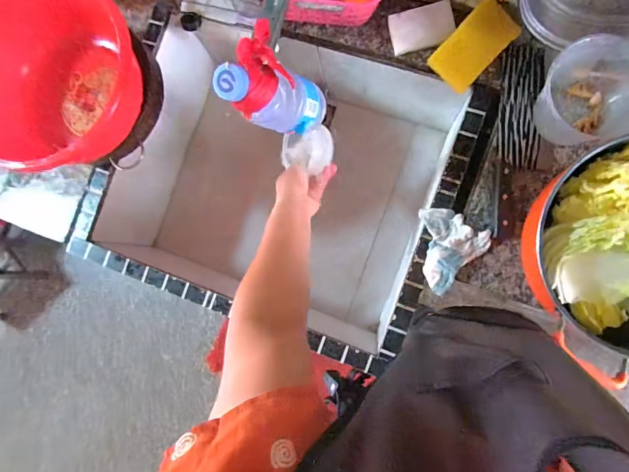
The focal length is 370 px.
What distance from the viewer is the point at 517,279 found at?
0.565 metres

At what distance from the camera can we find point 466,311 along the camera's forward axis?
1.642 ft

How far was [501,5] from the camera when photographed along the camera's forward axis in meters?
0.558

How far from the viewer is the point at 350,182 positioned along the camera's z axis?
2.686 feet

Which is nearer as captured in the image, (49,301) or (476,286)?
(476,286)

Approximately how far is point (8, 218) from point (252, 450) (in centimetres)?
81.2

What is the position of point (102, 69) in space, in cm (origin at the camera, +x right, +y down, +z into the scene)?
(-38.3, -30.1, 70.6)

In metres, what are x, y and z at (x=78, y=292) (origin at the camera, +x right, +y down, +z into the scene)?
(-0.947, 0.233, 1.521)

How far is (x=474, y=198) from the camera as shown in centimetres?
59.5

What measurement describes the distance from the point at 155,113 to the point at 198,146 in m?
0.227

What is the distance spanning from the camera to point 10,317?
1625 millimetres

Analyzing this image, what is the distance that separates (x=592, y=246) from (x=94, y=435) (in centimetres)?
179.1

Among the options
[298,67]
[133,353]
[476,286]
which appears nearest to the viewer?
[476,286]

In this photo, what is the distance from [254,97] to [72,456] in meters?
1.859

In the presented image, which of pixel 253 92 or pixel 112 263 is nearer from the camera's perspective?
pixel 253 92

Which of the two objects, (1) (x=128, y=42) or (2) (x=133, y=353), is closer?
(1) (x=128, y=42)

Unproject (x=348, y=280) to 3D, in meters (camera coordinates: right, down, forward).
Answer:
(0.077, 0.100, 0.807)

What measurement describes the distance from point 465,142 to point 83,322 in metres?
1.568

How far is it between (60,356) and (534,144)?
1783 mm

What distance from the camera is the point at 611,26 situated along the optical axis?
0.501m

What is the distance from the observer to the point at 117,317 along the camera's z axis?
1491 millimetres

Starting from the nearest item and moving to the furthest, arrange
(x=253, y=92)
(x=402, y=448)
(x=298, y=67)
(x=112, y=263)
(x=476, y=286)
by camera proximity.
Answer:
(x=402, y=448) < (x=253, y=92) < (x=476, y=286) < (x=112, y=263) < (x=298, y=67)

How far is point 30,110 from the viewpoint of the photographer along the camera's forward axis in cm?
65.4
